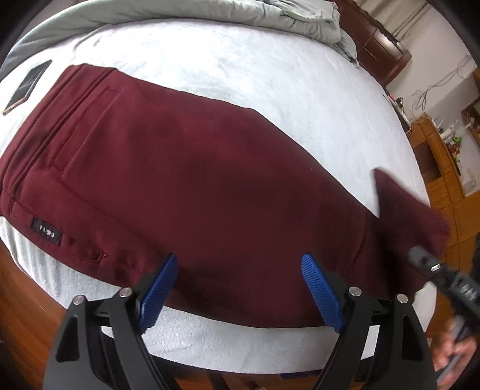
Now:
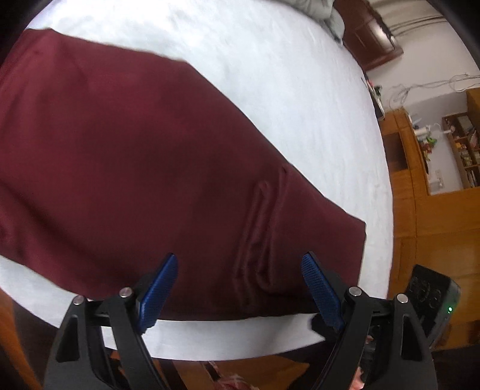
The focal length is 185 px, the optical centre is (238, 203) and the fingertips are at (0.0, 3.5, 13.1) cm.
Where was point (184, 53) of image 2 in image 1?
[244, 100]
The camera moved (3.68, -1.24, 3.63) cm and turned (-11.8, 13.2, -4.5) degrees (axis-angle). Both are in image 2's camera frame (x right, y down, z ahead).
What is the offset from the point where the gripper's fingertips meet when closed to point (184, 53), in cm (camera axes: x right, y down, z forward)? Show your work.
Same point in image 1: (244, 100)
Lens distortion: too large to triangulate
Estimated depth ≈ 16.3 cm
Right of the camera ≈ -6.5 cm
Down from the camera ≈ -18.5 cm
From the fingertips = (right, down, depth) - fingertips = (-6.5, -18.5, 16.3) - (0.0, 3.5, 13.1) = (-6.5, -22.0, 3.2) cm
Between the fingers? no
